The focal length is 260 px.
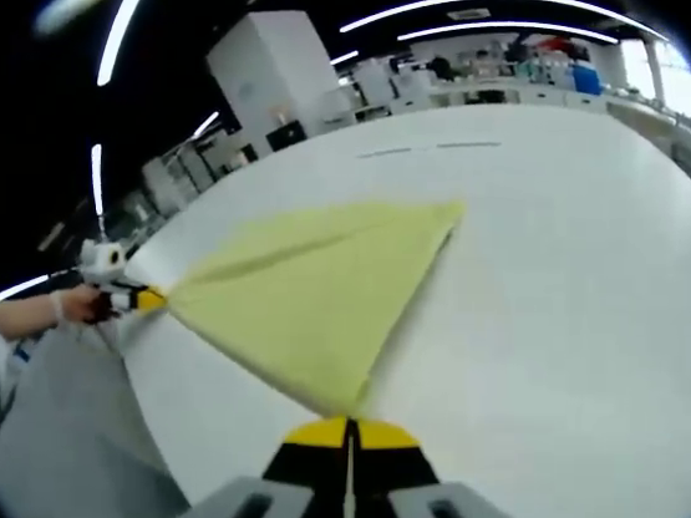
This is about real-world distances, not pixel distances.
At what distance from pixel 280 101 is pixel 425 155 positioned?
9.204 ft

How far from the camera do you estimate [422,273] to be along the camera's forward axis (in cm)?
17.7

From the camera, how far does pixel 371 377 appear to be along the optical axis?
13.1 centimetres

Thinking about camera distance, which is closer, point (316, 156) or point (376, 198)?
point (376, 198)

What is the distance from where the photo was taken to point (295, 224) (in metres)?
0.352

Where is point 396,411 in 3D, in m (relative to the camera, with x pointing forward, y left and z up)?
(0.112, -0.025, -0.074)

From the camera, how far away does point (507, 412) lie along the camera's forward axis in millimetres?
87

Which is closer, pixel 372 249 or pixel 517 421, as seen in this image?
pixel 517 421

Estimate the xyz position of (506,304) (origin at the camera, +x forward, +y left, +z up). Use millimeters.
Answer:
(133, -95, -24)

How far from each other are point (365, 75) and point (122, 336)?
2.617m

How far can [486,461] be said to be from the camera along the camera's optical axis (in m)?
0.075

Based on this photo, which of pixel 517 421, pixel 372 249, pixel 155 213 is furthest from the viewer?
pixel 155 213

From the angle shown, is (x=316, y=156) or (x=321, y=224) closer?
(x=321, y=224)

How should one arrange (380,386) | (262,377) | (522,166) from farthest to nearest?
1. (522,166)
2. (262,377)
3. (380,386)

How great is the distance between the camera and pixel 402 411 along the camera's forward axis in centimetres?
11.0

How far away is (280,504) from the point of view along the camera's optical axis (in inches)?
1.63

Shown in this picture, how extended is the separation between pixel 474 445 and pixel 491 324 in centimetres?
6.7

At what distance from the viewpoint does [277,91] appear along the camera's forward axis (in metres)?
2.469

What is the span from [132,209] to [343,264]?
6198 mm

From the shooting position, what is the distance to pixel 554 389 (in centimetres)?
8.3

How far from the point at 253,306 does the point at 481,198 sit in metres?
0.253

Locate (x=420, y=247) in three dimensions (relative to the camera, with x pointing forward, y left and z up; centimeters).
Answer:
(20.8, -6.1, 1.0)

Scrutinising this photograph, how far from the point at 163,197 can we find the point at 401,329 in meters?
6.343
